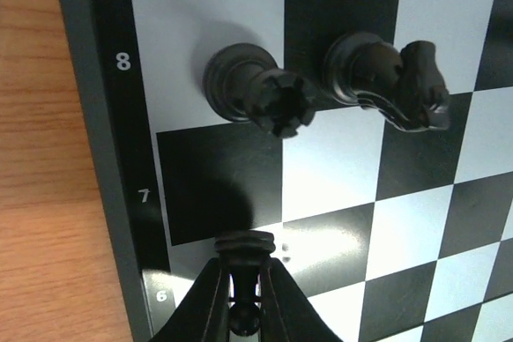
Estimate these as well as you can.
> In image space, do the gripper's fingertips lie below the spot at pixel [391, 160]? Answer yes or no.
Yes.
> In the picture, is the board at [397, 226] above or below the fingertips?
Above.
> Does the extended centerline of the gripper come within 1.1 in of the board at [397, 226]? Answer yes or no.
No.
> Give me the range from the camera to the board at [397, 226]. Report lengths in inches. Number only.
4.5
